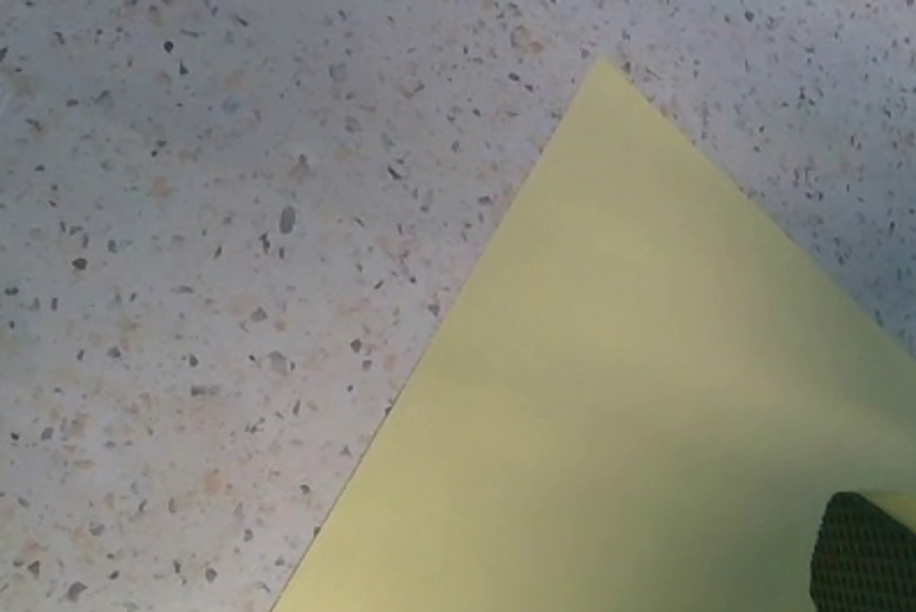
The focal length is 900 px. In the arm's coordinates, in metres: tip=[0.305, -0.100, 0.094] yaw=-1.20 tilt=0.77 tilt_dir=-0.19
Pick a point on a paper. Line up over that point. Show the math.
Paper: pixel (554, 564)
Going straight down, the gripper lands at: (180, 447)
Error right in the picture ≈ 0.085 m
Error up in the picture ≈ -0.030 m
Picture right, in the arm's axes = (cos(yaw), sin(yaw)) = (cos(-1.20), sin(-1.20)) = (0.362, -0.932)
Picture up, in the arm's axes = (-sin(yaw), cos(yaw)) = (0.932, 0.362)
Move = error right · picture right + error up · picture up = 0.085 · (0.362, -0.932) + (-0.030) · (0.932, 0.362) = (0.003, -0.090) m
Goal = tip + move = (0.305, -0.100) + (0.003, -0.090) = (0.308, -0.190) m
Length of the move = √(0.003² + (-0.090)²) = 0.090 m
Lined up before moving (within 0.02 m)? 0.090 ≥ 0.02, so no
